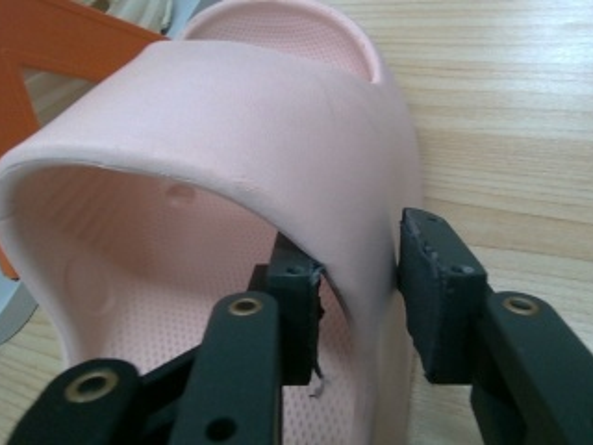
Pixel column 204, row 236 — depth?

15.6 cm

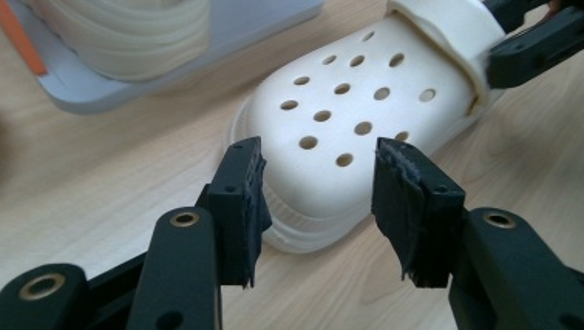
Pixel column 298, row 182 — depth?

15.1 cm

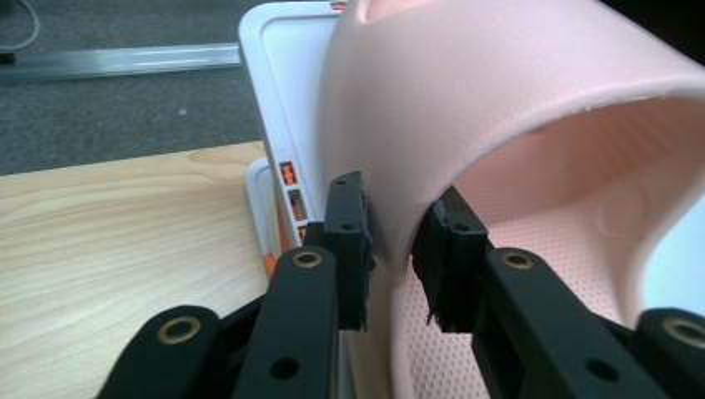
Pixel column 504, row 281 — depth?

6.7 cm

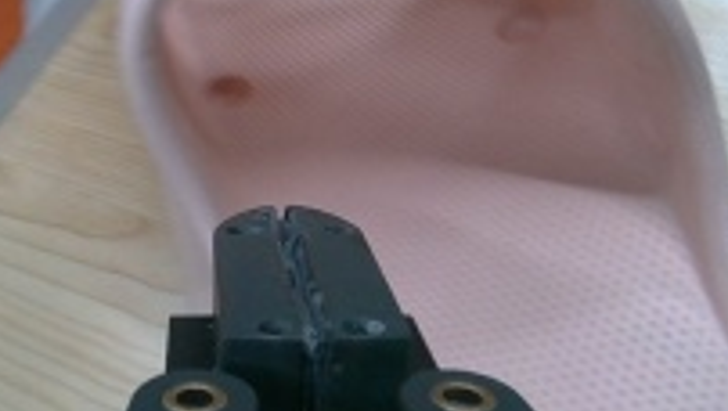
Pixel column 45, row 268 — depth?

18.0 cm

